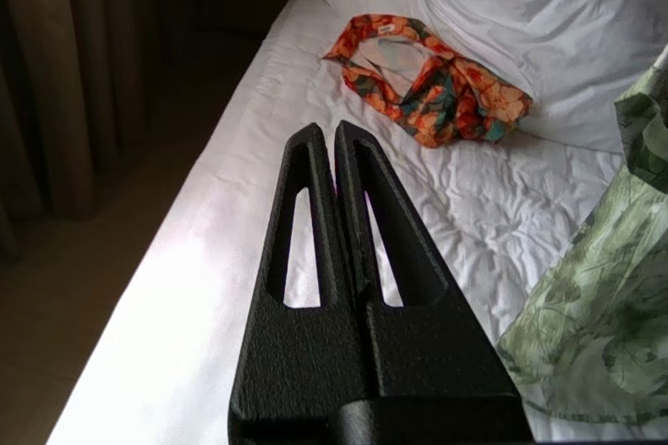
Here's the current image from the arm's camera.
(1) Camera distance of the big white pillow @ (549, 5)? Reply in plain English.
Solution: From the lens, the big white pillow @ (549, 5) is about 110.3 centimeters away.
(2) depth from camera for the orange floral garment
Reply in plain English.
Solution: The distance from the camera to the orange floral garment comes out to 109.1 centimeters.
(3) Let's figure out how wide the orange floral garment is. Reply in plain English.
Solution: The orange floral garment is roughly 19.9 centimeters across.
